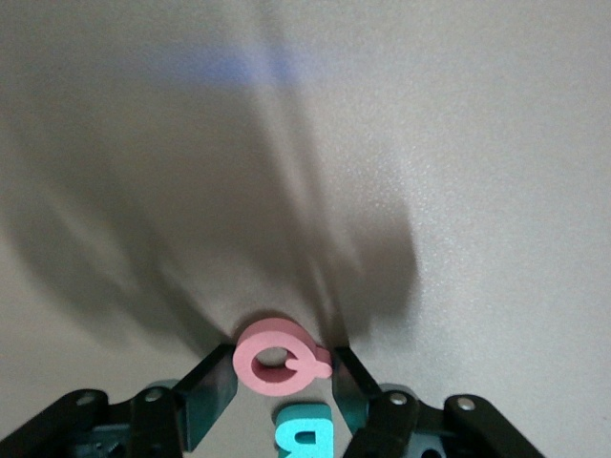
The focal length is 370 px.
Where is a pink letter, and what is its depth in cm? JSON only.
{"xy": [308, 362], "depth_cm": 14.2}
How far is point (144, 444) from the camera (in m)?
0.085
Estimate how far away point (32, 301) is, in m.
0.141
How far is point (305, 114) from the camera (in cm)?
11.4
